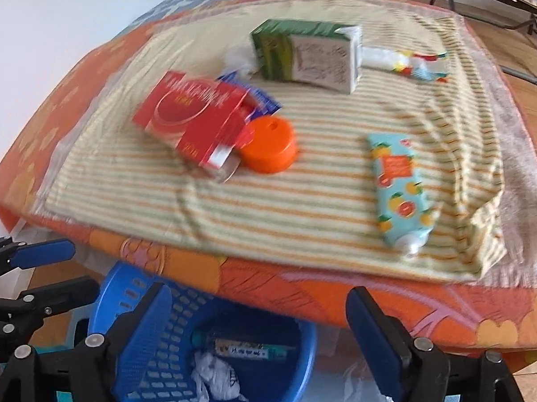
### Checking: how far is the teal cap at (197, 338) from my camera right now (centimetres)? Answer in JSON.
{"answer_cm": 43.7}

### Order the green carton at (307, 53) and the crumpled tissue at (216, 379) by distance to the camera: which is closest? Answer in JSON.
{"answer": "green carton"}

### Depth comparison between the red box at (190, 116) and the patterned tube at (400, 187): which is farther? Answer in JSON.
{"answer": "red box"}

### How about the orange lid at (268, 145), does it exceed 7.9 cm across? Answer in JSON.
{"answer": false}

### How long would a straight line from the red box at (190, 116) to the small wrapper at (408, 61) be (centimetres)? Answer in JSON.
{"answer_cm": 25.2}

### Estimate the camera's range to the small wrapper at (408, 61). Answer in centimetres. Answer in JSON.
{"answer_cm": 24.5}

